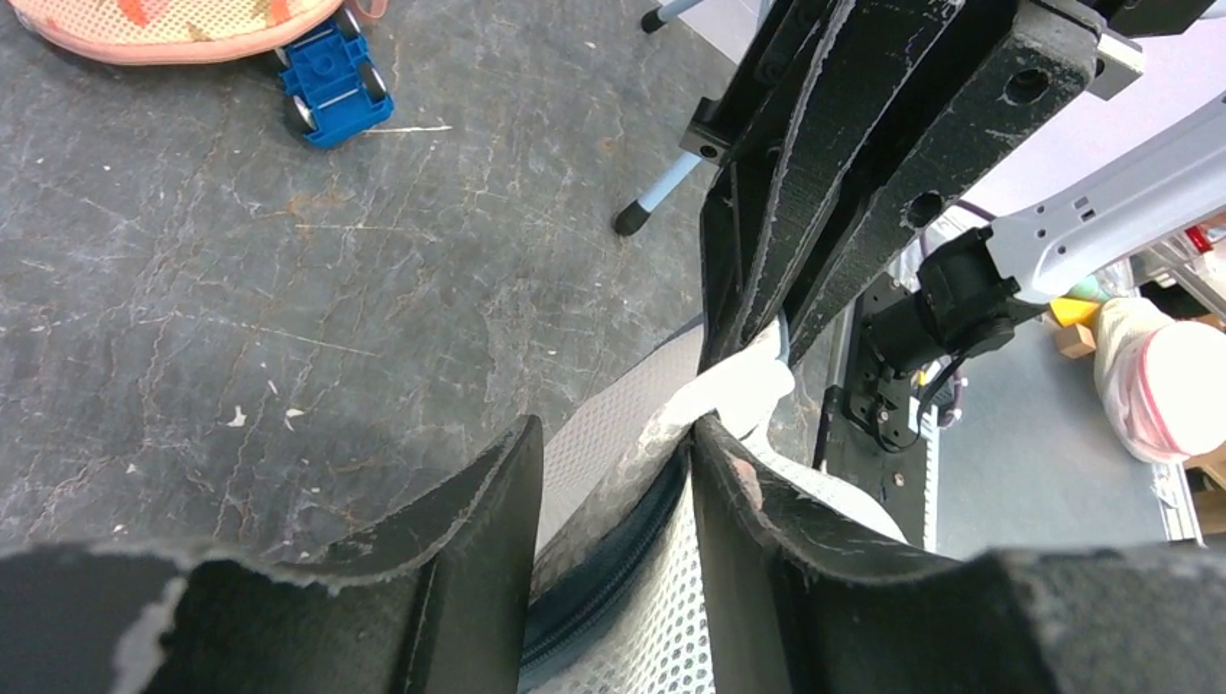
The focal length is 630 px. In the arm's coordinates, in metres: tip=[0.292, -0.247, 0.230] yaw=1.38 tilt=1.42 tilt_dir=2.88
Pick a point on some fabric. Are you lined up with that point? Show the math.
Fabric: pixel (125, 32)
Where the gripper would land if lowered straight down: (615, 426)
Gap right in the image ≈ -0.203 m
Gap up in the image ≈ 0.242 m
Image right, in the arm's axes = (cos(yaw), sin(yaw)) = (cos(1.38), sin(1.38)) = (0.190, 0.982)
Image up, in the arm's axes = (-sin(yaw), cos(yaw)) = (-0.982, 0.190)
Move = gap right × image right + gap up × image up = -0.203 × (0.190, 0.982) + 0.242 × (-0.982, 0.190) = (-0.276, -0.153) m
Target = tip + move = (0.292, -0.247) + (-0.276, -0.153) = (0.016, -0.400) m
Distance to move = √((-0.276)² + (-0.153)²) = 0.316 m
Lined up (within 0.02 m)? 0.316 ≥ 0.02, so no
